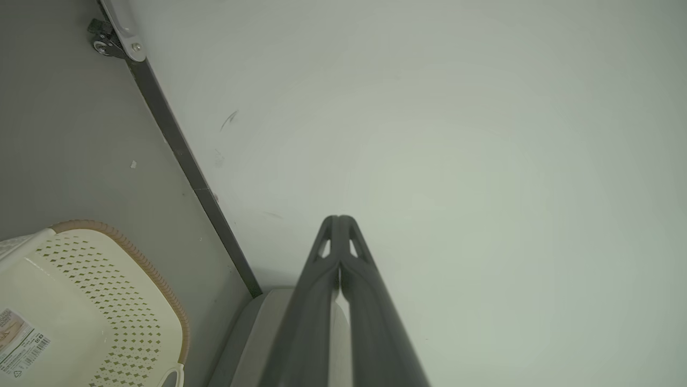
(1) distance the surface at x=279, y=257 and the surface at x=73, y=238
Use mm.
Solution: ~501 mm.
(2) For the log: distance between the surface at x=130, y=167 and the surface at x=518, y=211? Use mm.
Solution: ~835 mm.
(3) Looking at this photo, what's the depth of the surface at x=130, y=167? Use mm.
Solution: ~503 mm.
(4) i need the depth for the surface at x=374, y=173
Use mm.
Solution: ~597 mm.
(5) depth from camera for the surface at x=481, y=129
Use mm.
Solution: ~520 mm.
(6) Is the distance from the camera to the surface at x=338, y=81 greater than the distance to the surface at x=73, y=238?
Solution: Yes.
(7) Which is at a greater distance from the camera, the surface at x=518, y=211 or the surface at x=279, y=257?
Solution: The surface at x=279, y=257.
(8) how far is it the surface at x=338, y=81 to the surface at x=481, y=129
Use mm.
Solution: ~296 mm.
